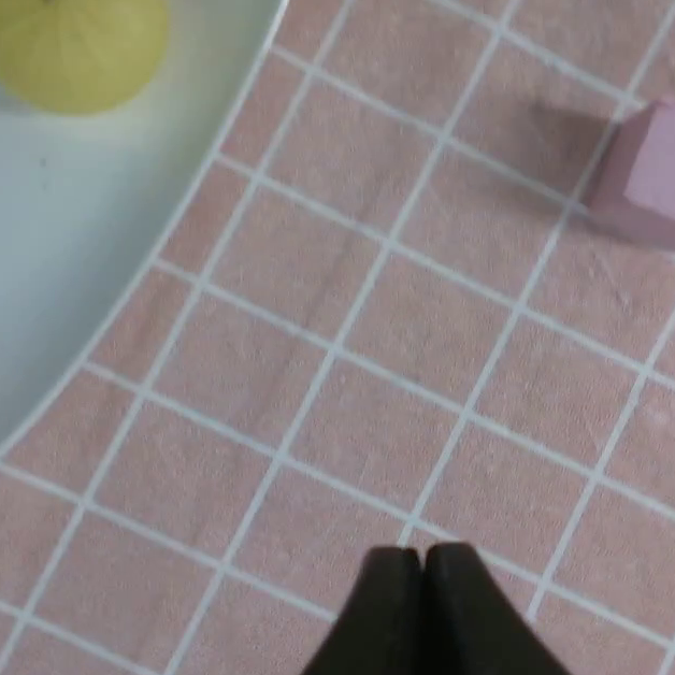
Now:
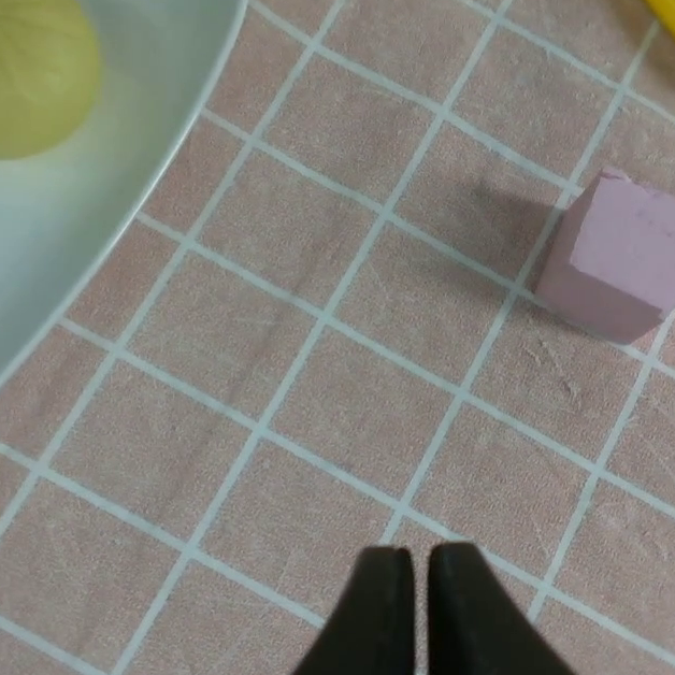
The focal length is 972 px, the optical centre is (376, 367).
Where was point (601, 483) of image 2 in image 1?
[649, 382]
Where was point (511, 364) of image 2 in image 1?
[564, 277]
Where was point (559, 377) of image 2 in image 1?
[610, 287]
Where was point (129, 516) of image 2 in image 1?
[226, 431]
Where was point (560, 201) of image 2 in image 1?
[616, 114]
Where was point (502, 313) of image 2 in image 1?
[557, 228]
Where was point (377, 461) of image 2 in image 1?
[442, 373]
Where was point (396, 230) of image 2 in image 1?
[454, 153]
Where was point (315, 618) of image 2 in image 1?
[391, 511]
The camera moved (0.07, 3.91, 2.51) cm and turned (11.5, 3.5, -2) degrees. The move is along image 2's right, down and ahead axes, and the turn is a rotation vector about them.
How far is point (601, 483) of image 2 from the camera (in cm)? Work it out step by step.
Same point in image 1: (649, 382)
Lens distortion: small
With the camera's turn undone = (649, 382) rotated by (-11.5, -3.5, 2) degrees = (587, 587)
Disparity in y = 587 − 483 = 104 px
Pixels from centre = 587 − 367 = 220 px
Depth = (focal length × move down − pixels from centre × move ahead) / disparity = (972 × 3.91 − 220 × 2.51) / 104 = (3800.52 − 552.2) / 104 = 3248.32 / 104 = 31.2 cm
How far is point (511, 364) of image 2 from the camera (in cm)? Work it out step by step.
Same point in image 1: (564, 277)
Lens distortion: small
With the camera's turn undone = (564, 277) rotated by (-11.5, -3.5, 2) degrees = (503, 478)
Disparity in y = 478 − 364 = 114 px
Pixels from centre = 478 − 367 = 111 px
Depth = (focal length × move down − pixels from centre × move ahead) / disparity = (972 × 3.91 − 111 × 2.51) / 114 = (3800.52 − 278.61) / 114 = 3521.91 / 114 = 30.9 cm
